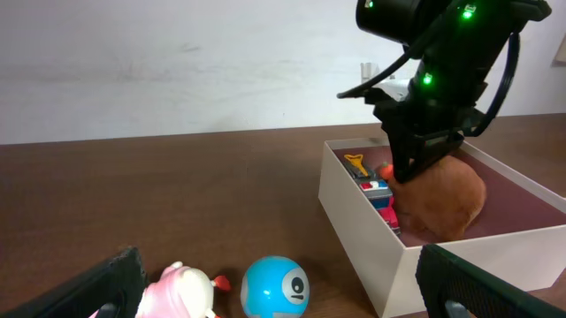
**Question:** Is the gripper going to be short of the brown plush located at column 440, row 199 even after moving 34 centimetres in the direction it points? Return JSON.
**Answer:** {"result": false}

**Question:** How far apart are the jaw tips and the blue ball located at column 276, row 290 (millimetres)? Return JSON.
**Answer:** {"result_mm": 146}

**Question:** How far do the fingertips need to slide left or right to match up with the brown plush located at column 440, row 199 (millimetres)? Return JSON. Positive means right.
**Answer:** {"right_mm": 179}

